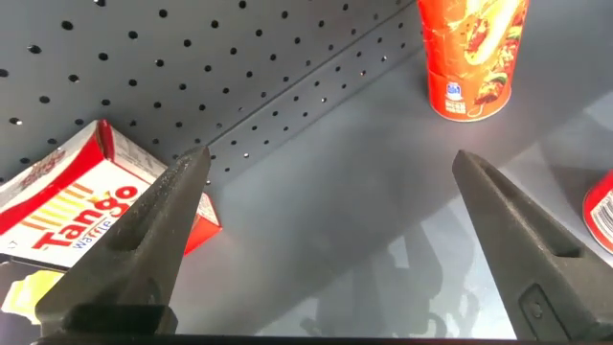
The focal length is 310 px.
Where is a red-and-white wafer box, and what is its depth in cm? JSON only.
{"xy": [78, 207], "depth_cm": 21.1}
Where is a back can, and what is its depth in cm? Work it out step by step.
Location: (470, 57)
Edge pixels: (426, 60), (515, 60)
Span in pixels = 515 − 426 = 89 px
Actual span ≈ 6.6 cm
Depth = focal length × actual span / span in pixels = 310 × 6.6 / 89 = 23.0 cm
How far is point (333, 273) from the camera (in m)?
0.249
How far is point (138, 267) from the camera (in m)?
0.073
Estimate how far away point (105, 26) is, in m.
0.196
